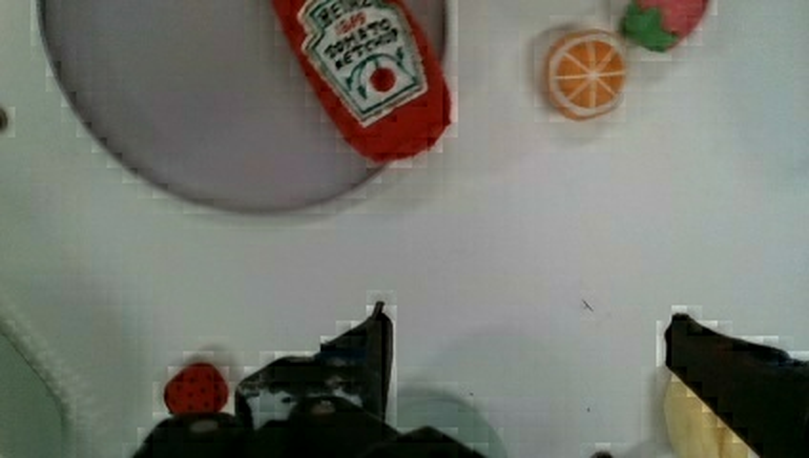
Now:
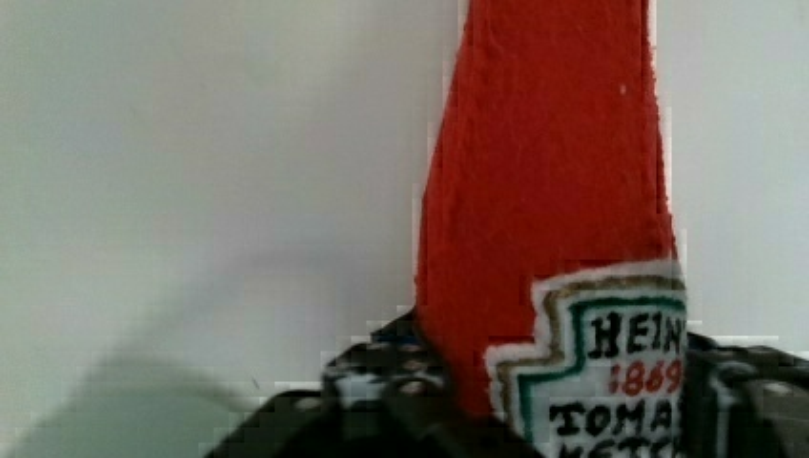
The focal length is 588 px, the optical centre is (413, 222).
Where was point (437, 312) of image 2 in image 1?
moved
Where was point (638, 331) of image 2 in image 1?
moved
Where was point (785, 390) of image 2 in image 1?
on the gripper
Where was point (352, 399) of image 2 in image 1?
on the gripper
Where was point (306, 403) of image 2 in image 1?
on the gripper
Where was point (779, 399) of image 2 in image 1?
on the gripper
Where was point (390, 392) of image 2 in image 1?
on the gripper
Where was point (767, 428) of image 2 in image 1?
on the gripper
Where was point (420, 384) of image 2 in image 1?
on the gripper
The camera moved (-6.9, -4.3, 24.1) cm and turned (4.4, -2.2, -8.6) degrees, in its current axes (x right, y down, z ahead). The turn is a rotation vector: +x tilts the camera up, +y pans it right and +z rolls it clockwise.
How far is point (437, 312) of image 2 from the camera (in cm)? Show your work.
Same point in image 1: it moved, so can't triangulate
Depth ≈ 13.5 cm
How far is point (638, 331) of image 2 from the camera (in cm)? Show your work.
Same point in image 1: it moved, so can't triangulate
Depth ≈ 12.9 cm
